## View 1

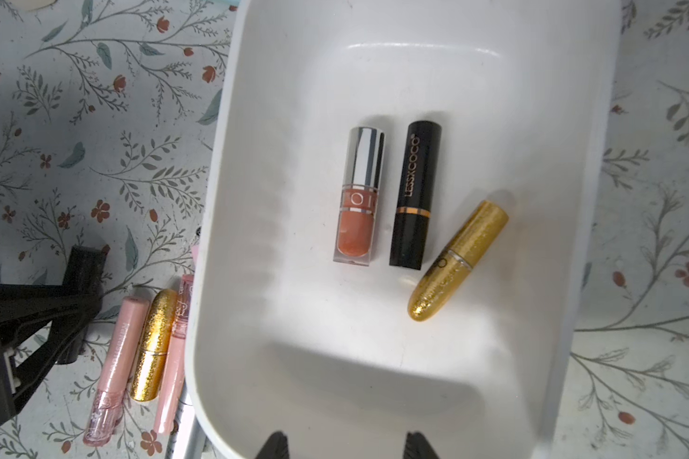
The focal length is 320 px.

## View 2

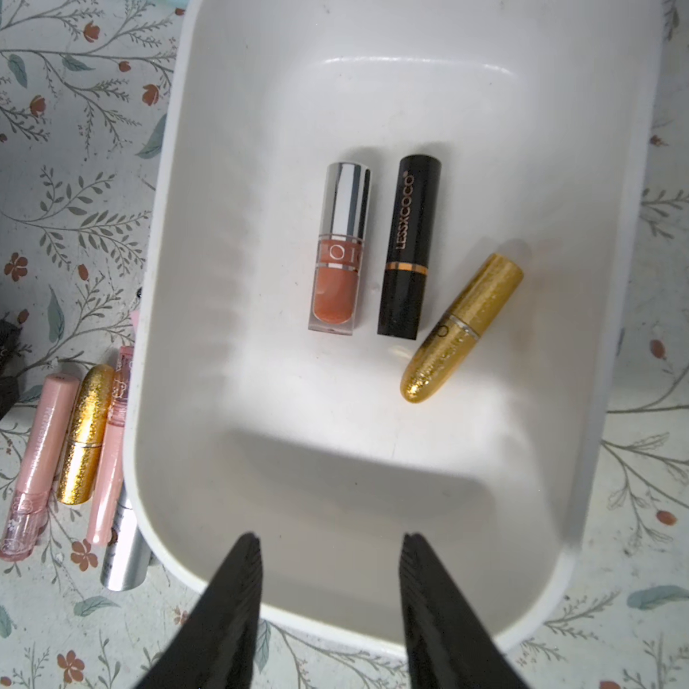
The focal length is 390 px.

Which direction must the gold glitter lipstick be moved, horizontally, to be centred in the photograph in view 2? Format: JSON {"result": "right"}
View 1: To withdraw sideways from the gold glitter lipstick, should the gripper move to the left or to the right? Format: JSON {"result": "left"}
